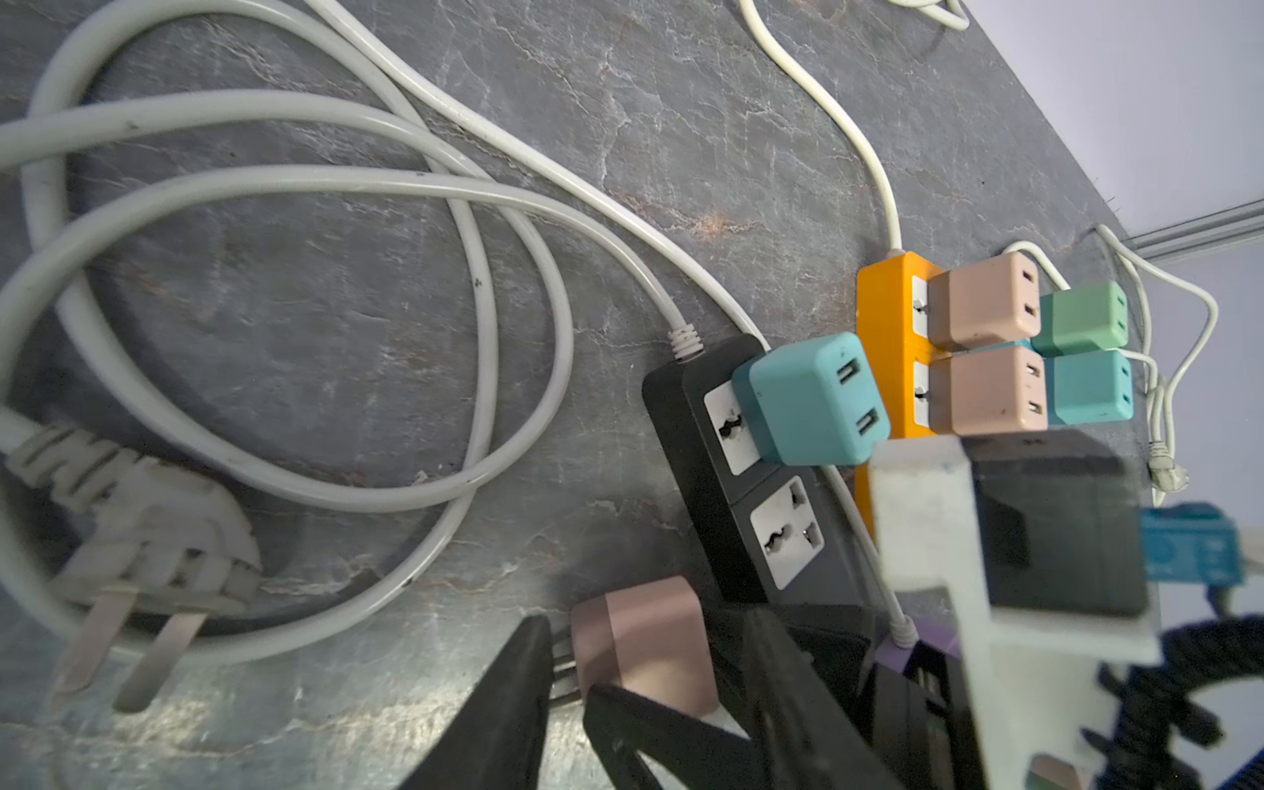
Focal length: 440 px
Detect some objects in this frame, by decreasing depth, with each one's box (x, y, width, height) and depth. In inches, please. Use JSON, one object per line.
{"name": "white power cable", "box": [1005, 224, 214, 283], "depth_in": 20.6}
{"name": "green charger", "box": [1032, 281, 96, 76], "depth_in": 12.1}
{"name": "teal charger", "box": [1045, 350, 89, 75], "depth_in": 11.6}
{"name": "orange power strip", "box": [855, 252, 90, 283], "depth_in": 10.2}
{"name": "white power cable", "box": [739, 0, 164, 251], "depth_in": 10.1}
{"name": "white power plug", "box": [750, 476, 74, 114], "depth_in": 7.7}
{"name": "black power strip", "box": [642, 334, 220, 269], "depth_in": 7.3}
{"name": "white power plug", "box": [704, 382, 56, 93], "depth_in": 7.2}
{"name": "teal charger", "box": [732, 332, 159, 134], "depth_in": 6.0}
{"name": "white power plug", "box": [7, 425, 254, 287], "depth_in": 4.0}

